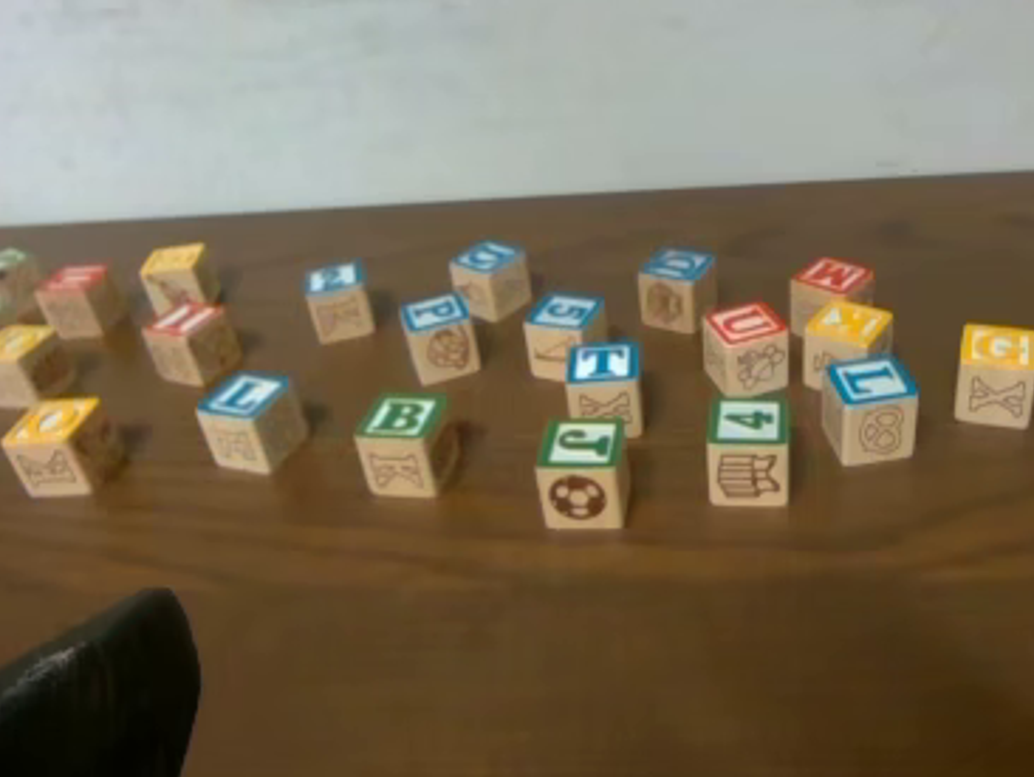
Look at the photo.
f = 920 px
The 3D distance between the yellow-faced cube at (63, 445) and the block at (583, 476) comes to 22.0 cm.
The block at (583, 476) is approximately 3.3 cm in width.
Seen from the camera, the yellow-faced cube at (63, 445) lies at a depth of 37.5 cm.
